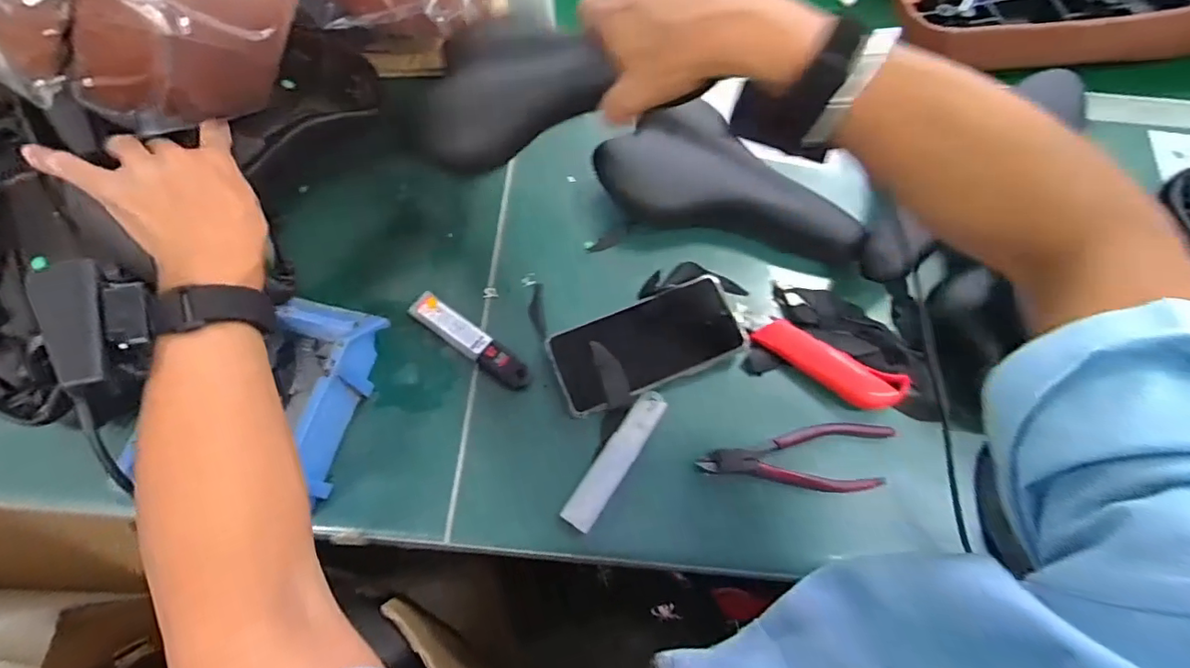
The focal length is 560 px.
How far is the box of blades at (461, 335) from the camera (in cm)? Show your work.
Opposite edges: (416, 299), (527, 386)
True size parallel to the image plane: about 12.5 cm
Size in the image = sqrt((527 - 416)^2 + (386 - 299)^2) = 141 px
Distance from the camera = focal length * true size / size in the image = 560 * 12.5 / 141 = 49.6 cm
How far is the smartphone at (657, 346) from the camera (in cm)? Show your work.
Opposite edges: (558, 380), (732, 310)
True size parallel to the image plane: about 16.5 cm
Size in the image = sqrt((732 - 558)^2 + (380 - 310)^2) = 188 px
Distance from the camera = focal length * true size / size in the image = 560 * 16.5 / 188 = 49.1 cm
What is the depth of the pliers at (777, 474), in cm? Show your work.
Opposite edges: (694, 464), (895, 431)
True size parallel to the image plane: about 17.0 cm
Size in the image = sqrt((895 - 694)^2 + (464 - 431)^2) = 204 px
Distance from the camera = focal length * true size / size in the image = 560 * 17.0 / 204 = 46.7 cm
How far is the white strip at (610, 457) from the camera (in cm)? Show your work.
Opposite edges: (659, 394), (571, 526)
True size parallel to the image plane: about 13.1 cm
Size in the image = sqrt((659 - 571)^2 + (526 - 394)^2) = 159 px
Distance from the camera = focal length * true size / size in the image = 560 * 13.1 / 159 = 46.1 cm
